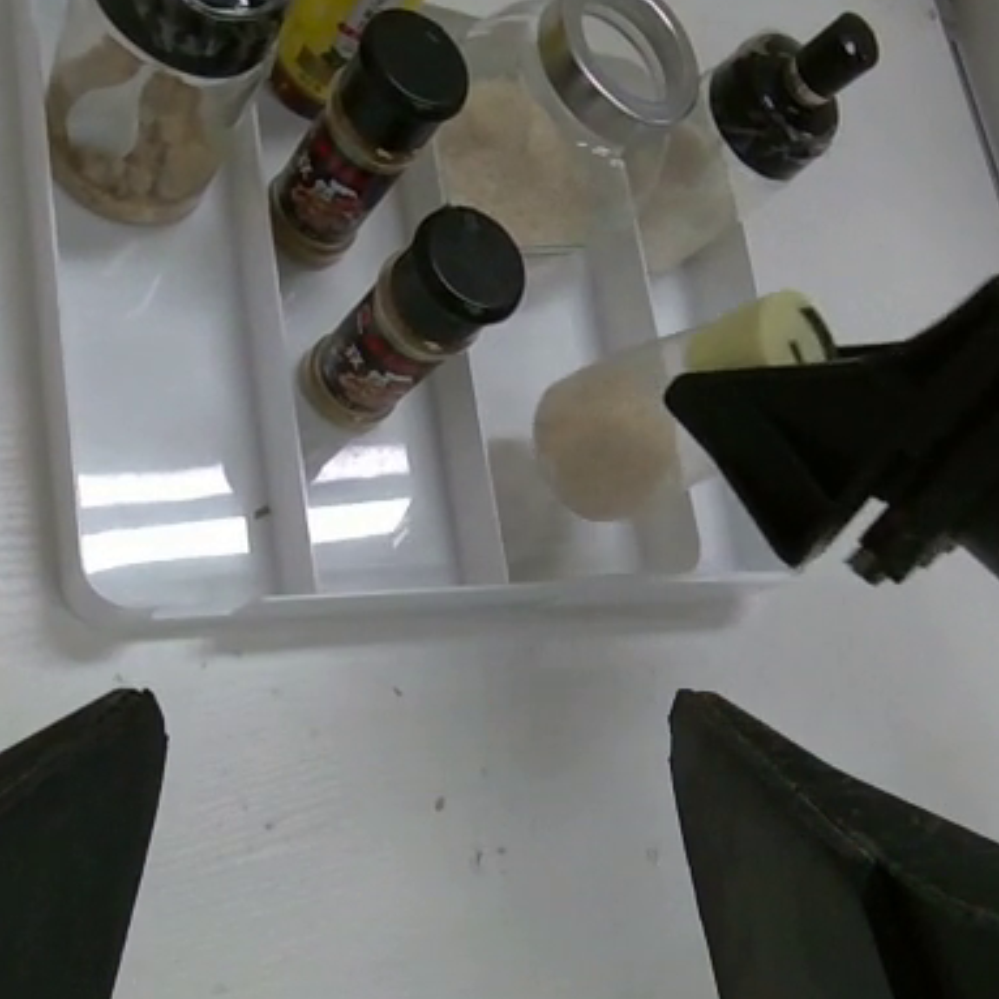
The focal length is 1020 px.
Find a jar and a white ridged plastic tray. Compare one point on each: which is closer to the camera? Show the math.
Jar: at (165, 48), depth ≈ 30.7 cm
White ridged plastic tray: at (217, 504), depth ≈ 37.8 cm
Depths: 30.7 < 37.8
Closer: jar
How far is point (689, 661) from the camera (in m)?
0.480
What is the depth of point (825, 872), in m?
0.089
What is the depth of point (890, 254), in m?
0.645
